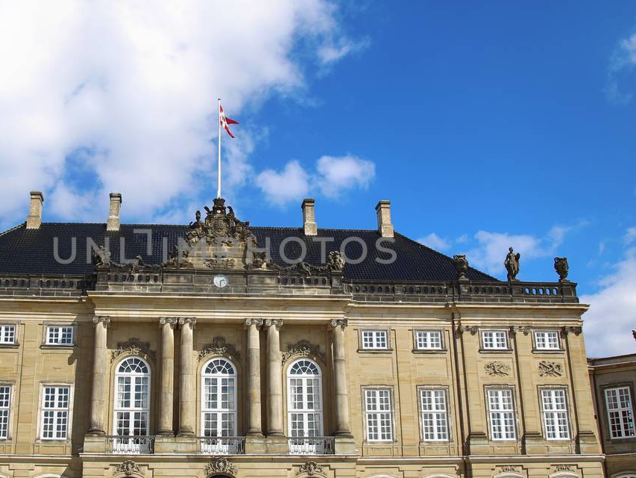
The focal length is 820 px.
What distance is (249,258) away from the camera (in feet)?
137

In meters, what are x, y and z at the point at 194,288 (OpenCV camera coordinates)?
(-6.16, 2.50, 40.60)

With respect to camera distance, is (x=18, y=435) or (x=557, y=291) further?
(x=557, y=291)

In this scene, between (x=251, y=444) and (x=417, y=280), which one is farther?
(x=417, y=280)

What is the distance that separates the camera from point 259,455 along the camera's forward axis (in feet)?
126

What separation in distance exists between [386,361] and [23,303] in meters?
18.8

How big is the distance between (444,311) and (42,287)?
2091 cm

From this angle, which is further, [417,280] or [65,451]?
[417,280]

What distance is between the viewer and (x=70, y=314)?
4049 centimetres

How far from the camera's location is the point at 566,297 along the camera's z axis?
149 ft

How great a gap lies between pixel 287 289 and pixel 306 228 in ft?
32.6

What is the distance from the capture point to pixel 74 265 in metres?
44.3

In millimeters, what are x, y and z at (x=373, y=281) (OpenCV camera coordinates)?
(2812, 2221, 43421)

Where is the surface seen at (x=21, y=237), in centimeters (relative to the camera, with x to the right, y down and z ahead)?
(-1727, -5, 4624)

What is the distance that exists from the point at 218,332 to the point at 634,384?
868 inches

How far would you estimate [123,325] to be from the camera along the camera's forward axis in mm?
40313

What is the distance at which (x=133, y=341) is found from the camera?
4021cm

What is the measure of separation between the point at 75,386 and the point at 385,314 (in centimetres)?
1633

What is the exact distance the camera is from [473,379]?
1701 inches

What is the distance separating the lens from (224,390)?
133ft

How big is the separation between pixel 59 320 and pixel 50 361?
2152 millimetres
